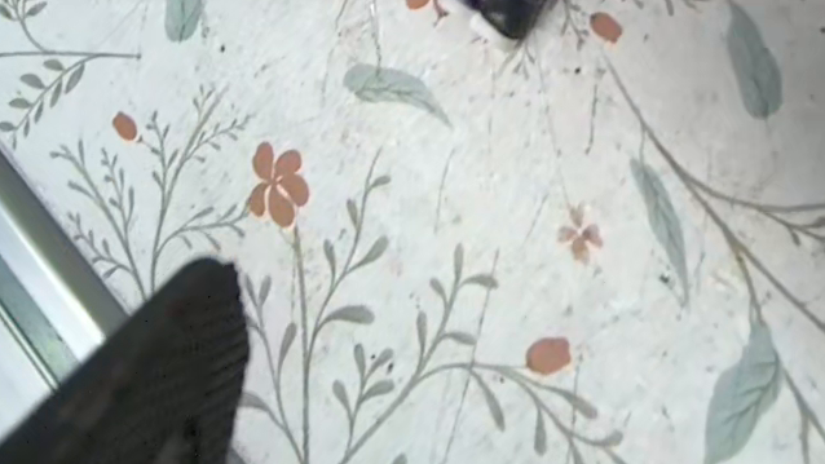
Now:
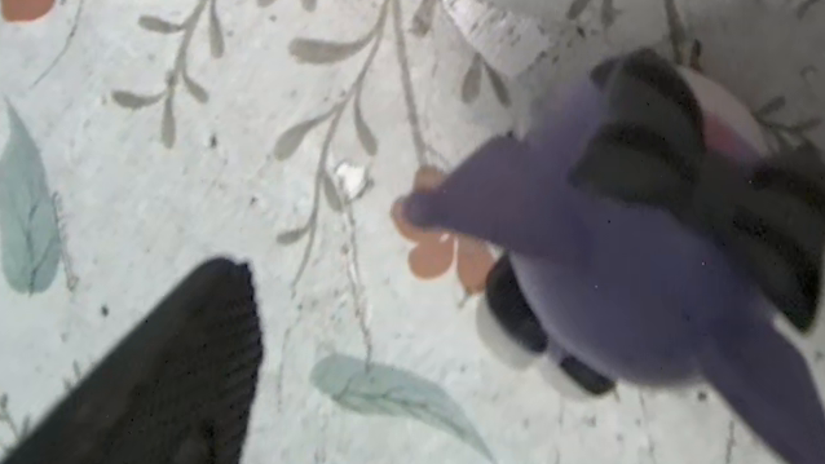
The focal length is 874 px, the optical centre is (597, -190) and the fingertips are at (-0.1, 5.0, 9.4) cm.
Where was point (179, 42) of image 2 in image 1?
out of view
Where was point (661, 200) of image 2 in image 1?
out of view
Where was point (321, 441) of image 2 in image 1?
[346, 124]
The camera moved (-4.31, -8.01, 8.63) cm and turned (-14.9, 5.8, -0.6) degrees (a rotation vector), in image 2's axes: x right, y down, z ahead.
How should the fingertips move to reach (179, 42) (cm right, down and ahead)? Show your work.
Same point in image 1: out of view, so can't triangulate
Depth by eye ≈ 14.1 cm
Right of the camera ≈ -6.7 cm
Down from the camera ≈ 3.5 cm
Offset = (right, down, depth) - fingertips = (-6.7, 3.5, 14.1) - (-0.1, 5.0, 9.4) = (-6.6, -1.5, 4.7) cm
Is that point where the fingertips would close? no
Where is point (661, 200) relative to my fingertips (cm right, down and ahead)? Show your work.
Same point in image 1: out of view, so can't triangulate
Depth by eye ≈ 9.1 cm
Right of the camera ≈ 0.7 cm
Down from the camera ≈ 3.8 cm
Offset = (right, down, depth) - fingertips = (0.7, 3.8, 9.1) - (-0.1, 5.0, 9.4) = (0.8, -1.2, -0.3) cm
Is that point where the fingertips would close? maybe
